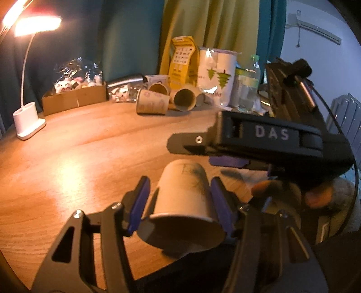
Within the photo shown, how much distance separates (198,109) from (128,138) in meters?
0.27

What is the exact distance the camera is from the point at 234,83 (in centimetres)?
47.7

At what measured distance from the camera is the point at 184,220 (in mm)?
74

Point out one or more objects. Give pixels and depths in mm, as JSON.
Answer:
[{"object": "tan sketched paper cup", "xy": [182, 196], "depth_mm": 89}, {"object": "wooden table", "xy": [79, 158], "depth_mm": 200}]

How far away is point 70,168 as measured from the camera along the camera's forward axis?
177 mm

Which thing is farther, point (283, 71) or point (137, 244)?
point (137, 244)

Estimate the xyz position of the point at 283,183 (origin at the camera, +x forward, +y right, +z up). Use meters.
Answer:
(0.094, 0.092, -0.033)

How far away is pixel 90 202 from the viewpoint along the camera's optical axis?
140 mm

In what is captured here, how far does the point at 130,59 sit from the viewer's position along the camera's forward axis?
46.8 cm

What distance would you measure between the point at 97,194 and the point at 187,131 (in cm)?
23.5

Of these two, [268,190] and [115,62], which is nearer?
[268,190]

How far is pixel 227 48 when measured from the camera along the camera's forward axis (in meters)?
0.68

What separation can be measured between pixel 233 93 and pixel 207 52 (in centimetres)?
19.7

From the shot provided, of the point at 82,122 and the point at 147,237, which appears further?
the point at 82,122

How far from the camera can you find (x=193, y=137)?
0.11 m

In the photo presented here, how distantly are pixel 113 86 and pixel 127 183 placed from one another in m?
0.43

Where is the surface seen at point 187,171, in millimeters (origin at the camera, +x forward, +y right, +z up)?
(124, 8, -22)

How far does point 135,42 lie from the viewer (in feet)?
1.39
